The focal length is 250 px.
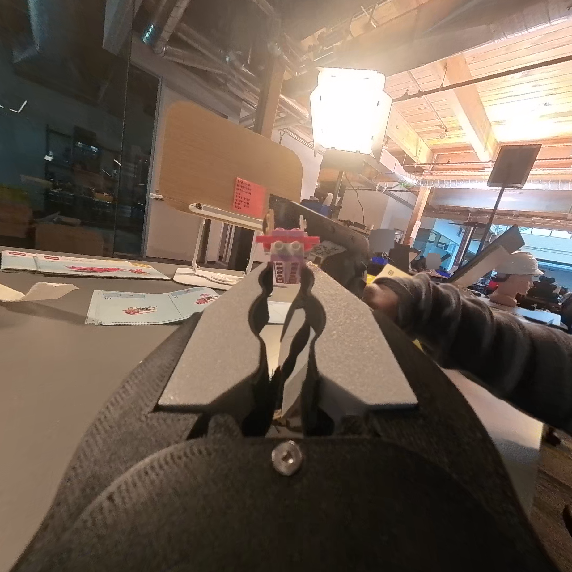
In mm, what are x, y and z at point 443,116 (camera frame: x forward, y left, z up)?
(4222, -2681, 2889)

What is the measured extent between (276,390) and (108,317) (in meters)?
0.242

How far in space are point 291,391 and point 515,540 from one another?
0.172m

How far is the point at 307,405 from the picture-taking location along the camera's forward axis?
0.202 m

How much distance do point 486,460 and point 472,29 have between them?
2.983 metres

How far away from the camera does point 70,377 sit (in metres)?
0.206

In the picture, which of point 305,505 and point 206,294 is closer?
point 305,505

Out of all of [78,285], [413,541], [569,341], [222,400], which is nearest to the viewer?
[413,541]

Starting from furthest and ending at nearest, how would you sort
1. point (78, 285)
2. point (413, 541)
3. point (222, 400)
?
point (78, 285) > point (222, 400) > point (413, 541)

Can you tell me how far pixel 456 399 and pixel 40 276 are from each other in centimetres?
53.6

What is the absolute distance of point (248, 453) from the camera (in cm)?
5.1

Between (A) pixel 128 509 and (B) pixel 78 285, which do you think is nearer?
(A) pixel 128 509

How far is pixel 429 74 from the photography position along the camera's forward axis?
3310 mm

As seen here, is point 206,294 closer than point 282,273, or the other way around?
point 282,273

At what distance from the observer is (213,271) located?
2.408 feet

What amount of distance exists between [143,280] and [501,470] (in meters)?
0.556

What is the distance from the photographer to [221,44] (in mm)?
2955

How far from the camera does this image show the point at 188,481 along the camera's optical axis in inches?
1.83

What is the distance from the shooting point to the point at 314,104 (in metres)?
0.831

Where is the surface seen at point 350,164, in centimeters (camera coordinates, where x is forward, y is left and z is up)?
(101.3, -26.2, 49.3)

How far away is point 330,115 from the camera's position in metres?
0.895

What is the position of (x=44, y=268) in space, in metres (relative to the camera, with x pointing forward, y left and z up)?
(0.412, 0.393, 0.028)

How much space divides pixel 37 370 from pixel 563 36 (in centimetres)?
461.7
